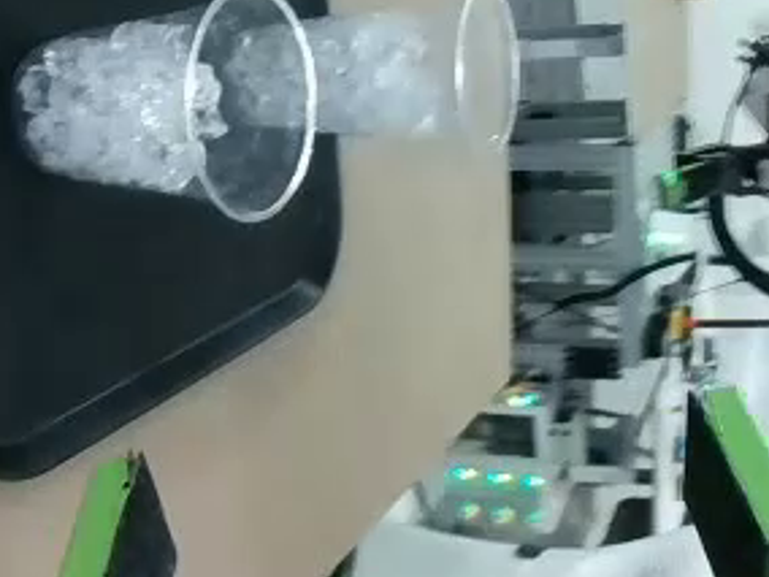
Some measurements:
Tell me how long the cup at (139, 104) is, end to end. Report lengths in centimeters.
12.4 cm
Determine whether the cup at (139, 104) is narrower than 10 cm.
yes
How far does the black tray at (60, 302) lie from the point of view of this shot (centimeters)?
42.2 cm
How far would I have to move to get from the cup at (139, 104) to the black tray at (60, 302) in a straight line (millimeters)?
123 mm
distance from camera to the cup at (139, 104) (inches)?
14.0 in
